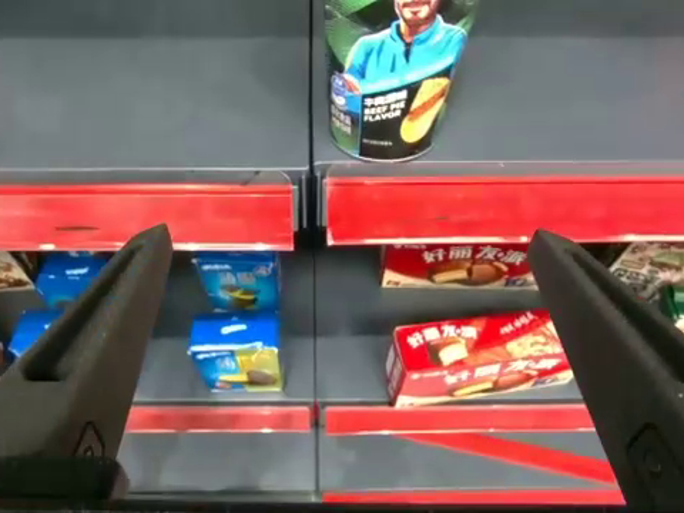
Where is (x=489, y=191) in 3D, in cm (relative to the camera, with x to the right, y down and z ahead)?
(9.0, -4.0, 28.9)

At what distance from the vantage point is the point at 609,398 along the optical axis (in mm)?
92

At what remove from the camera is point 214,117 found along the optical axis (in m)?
0.281

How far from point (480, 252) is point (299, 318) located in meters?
0.274

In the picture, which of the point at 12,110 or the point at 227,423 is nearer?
the point at 12,110

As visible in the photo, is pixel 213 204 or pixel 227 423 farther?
pixel 227 423

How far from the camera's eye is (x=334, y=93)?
0.850ft

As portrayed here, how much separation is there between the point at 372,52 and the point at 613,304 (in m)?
0.179

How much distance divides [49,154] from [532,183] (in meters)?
0.287

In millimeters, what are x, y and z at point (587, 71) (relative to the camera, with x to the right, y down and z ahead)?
(174, -131, 336)

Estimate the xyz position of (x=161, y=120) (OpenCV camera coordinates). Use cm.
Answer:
(-11.0, -8.3, 27.9)

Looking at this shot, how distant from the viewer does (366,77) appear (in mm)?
241

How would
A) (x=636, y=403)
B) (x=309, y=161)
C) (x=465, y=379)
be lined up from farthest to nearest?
1. (x=465, y=379)
2. (x=309, y=161)
3. (x=636, y=403)

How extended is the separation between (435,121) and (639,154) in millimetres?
130

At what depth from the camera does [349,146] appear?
27.6 cm

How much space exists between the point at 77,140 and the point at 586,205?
1.019 ft

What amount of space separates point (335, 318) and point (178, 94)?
1.486 feet

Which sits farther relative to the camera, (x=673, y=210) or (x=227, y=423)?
(x=227, y=423)

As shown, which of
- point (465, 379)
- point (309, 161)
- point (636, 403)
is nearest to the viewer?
point (636, 403)

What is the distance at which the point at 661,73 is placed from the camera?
0.337 metres

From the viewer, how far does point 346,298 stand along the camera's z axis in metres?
0.707

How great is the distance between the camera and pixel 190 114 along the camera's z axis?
28.2cm

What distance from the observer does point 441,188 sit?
286 millimetres
